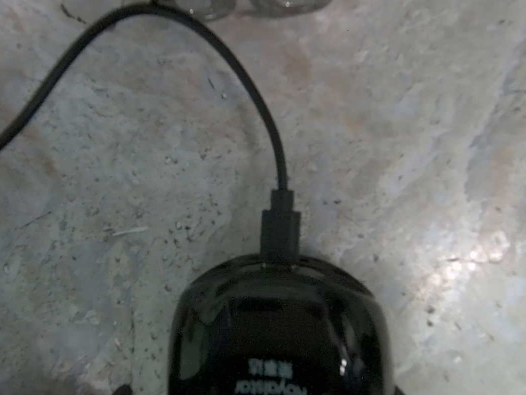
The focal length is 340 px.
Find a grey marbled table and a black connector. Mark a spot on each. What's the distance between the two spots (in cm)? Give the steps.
Grey marbled table: pixel (509, 159), depth: about 9.0 cm
Black connector: pixel (280, 227), depth: about 8.8 cm
Offset across the image: about 6.4 cm
Depth offset = 9.0 - 8.8 = 0.2 cm
Straight-line distance = sqrt(offset across the image^2 + depth offset^2) = sqrt(6.4^2 + 0.2^2) = 6.4 cm
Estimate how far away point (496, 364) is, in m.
0.096
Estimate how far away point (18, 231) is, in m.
0.112
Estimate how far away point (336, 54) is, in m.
0.093
